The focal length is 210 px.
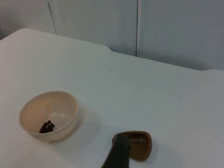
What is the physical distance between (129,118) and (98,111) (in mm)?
94

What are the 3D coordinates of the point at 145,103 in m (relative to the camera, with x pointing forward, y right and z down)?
(0.632, 0.099, 0.040)

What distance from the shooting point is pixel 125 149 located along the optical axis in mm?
97

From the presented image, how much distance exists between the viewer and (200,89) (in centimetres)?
66.6

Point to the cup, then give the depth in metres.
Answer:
(138, 144), 0.519 metres

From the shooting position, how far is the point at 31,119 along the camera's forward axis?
0.559 meters

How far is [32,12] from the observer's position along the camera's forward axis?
96.4cm

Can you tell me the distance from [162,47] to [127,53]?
0.496 feet

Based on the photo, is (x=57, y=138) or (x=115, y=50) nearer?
(x=57, y=138)

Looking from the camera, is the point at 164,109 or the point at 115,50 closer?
the point at 164,109

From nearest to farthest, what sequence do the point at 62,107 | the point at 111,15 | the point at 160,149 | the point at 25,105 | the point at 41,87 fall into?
the point at 160,149, the point at 25,105, the point at 62,107, the point at 41,87, the point at 111,15

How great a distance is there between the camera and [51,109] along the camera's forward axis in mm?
603

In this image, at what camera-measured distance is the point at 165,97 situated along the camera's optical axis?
0.647 m

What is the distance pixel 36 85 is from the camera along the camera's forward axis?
72.0 cm

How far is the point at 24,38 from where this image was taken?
98.1cm

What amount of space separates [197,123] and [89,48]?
528mm

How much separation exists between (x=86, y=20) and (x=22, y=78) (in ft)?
1.099

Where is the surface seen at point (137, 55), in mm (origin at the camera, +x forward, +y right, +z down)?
(849, 104, -138)
